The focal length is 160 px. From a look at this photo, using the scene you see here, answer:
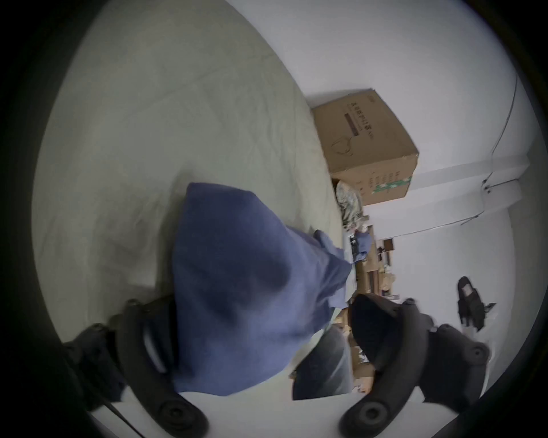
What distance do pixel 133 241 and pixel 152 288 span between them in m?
0.027

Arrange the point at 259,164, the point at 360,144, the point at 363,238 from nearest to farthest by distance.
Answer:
the point at 259,164
the point at 360,144
the point at 363,238

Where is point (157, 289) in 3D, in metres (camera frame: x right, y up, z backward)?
(-0.063, -0.038, -0.068)

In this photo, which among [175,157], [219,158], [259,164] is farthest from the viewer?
[259,164]

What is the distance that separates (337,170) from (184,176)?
0.765 meters

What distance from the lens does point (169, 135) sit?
3.41 inches

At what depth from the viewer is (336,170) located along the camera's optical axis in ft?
2.404

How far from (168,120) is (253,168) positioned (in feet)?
0.332

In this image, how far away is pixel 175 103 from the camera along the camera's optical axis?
0.292ft

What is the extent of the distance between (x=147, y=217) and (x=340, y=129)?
98.7 centimetres

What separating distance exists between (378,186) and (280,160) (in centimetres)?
84.7

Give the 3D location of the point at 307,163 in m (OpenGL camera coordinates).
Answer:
(0.084, 0.142, -0.391)

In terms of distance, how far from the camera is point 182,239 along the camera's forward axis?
75 mm

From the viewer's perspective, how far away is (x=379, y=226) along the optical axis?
96.75 inches

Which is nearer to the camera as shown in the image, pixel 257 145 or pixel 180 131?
pixel 180 131

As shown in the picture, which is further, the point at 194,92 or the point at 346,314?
the point at 346,314

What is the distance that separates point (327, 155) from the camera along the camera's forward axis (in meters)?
0.781

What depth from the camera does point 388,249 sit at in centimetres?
222.3

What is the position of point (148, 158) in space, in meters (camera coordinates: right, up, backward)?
(-0.075, 0.036, -0.073)

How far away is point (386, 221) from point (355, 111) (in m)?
2.317

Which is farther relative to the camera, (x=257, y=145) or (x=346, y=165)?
(x=346, y=165)

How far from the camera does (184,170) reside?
0.317 feet

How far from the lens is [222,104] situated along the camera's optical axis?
0.140 meters
